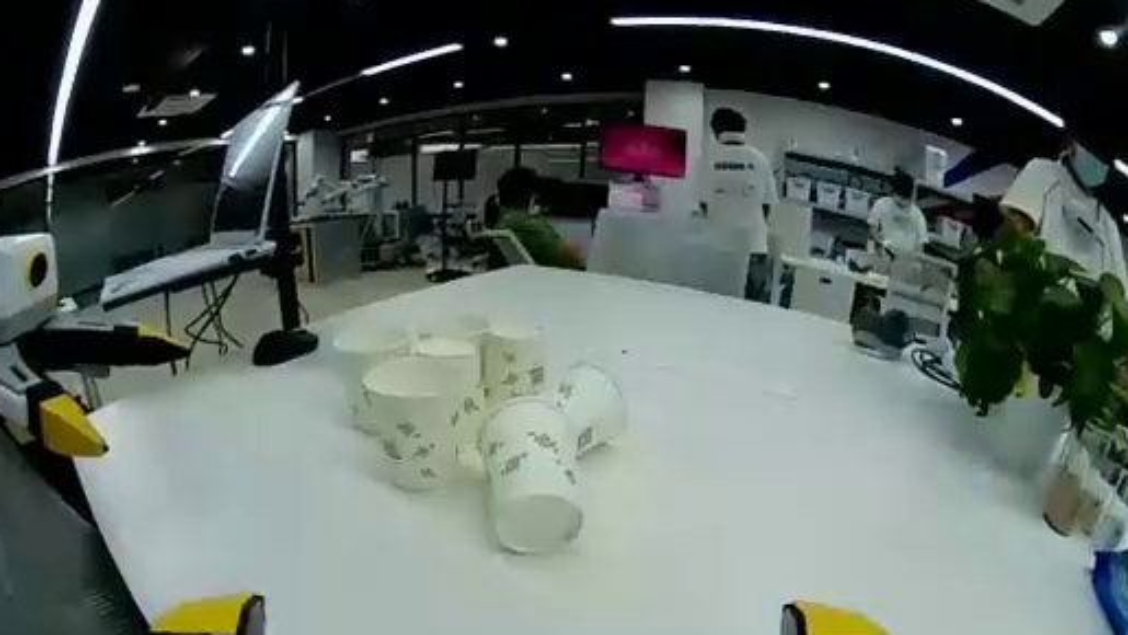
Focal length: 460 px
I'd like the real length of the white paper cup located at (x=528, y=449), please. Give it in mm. around 100 mm
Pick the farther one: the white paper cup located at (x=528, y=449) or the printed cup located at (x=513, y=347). the printed cup
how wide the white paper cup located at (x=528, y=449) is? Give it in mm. around 50 mm
